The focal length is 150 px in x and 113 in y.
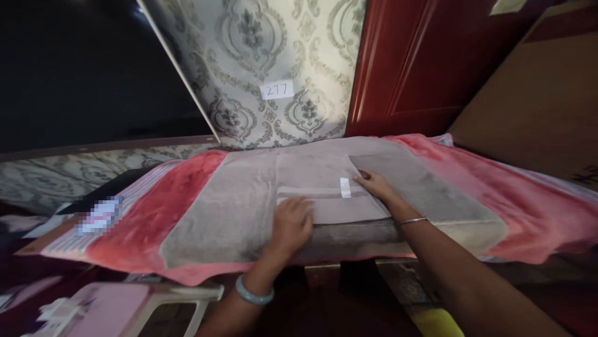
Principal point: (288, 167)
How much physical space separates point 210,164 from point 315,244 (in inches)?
22.82

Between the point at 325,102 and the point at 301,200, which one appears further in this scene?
the point at 325,102

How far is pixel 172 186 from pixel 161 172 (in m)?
0.214

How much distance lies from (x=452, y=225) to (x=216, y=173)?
29.08 inches

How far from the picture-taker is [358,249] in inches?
14.78

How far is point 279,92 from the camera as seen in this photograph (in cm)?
59.8

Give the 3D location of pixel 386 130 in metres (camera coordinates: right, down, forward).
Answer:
(0.478, -0.240, 0.731)

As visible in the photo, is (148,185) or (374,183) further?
(148,185)

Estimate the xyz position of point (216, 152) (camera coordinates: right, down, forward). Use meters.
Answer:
(-0.337, -0.101, 0.711)

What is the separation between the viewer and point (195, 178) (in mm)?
595

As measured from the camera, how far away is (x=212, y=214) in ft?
1.410

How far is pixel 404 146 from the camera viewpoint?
626 millimetres

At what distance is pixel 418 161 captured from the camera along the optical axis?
0.539m

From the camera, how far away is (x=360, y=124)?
0.704 meters

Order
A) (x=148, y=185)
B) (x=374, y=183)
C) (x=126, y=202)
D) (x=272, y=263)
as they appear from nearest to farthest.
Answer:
(x=272, y=263), (x=374, y=183), (x=126, y=202), (x=148, y=185)

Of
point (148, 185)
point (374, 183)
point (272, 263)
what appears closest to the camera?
point (272, 263)

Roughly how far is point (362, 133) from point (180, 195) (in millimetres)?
851

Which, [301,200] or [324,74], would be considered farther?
[324,74]

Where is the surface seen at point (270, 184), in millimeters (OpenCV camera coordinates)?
(-60, 73, 513)

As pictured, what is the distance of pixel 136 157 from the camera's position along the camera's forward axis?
830mm

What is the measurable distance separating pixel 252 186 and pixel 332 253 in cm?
34.5

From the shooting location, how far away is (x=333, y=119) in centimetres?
69.8

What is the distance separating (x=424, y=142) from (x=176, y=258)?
978 millimetres
